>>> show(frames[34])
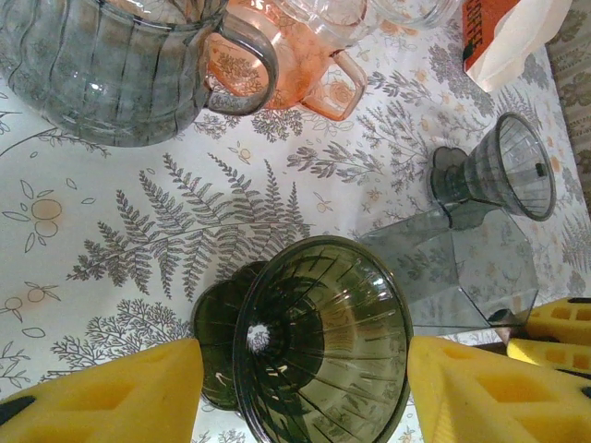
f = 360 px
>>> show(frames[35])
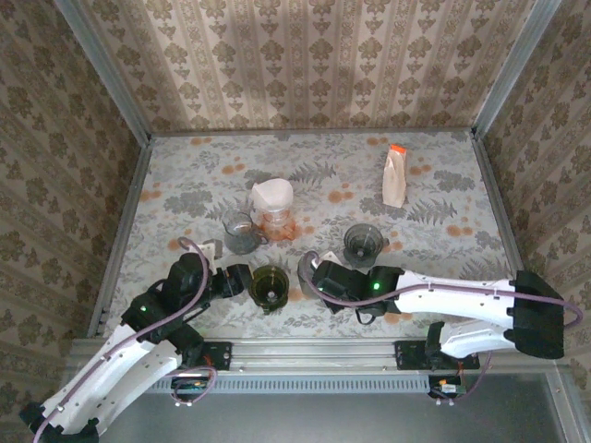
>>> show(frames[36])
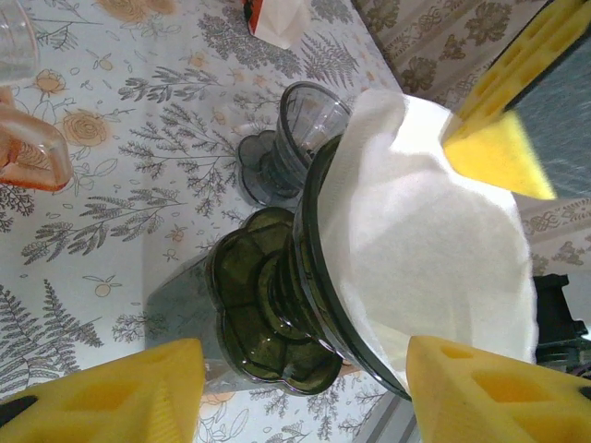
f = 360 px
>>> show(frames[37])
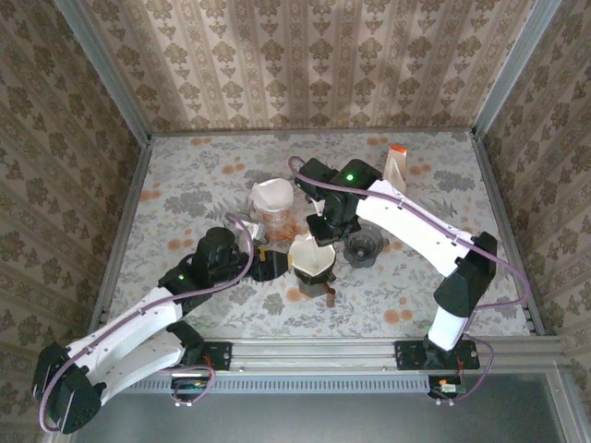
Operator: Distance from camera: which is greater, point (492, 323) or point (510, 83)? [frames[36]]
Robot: point (492, 323)
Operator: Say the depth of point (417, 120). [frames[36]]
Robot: around 13.1 cm
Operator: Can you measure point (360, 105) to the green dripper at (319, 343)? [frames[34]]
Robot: around 22.5 cm
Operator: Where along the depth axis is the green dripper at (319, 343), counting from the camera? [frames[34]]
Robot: around 22.4 cm
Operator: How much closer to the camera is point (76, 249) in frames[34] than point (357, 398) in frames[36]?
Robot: 13.4 cm
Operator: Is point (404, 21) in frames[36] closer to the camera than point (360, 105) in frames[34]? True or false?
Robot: false
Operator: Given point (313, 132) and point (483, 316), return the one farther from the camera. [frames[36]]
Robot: point (313, 132)
